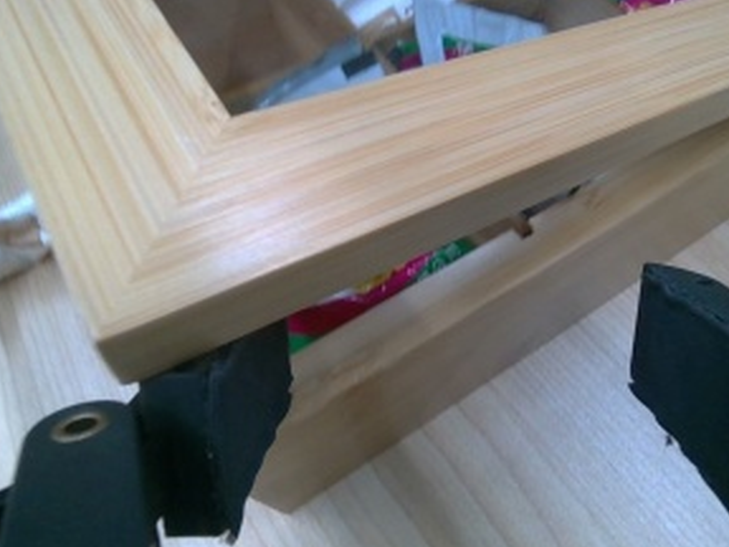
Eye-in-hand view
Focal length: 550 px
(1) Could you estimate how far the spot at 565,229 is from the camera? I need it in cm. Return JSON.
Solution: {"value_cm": 11.9}
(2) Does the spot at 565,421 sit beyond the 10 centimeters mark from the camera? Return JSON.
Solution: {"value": true}
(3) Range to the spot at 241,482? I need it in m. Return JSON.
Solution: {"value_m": 0.075}
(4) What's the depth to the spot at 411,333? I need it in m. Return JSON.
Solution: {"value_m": 0.110}
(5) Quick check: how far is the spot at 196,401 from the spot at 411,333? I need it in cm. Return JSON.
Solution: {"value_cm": 5.3}
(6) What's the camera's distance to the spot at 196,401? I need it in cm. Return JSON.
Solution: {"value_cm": 6.7}
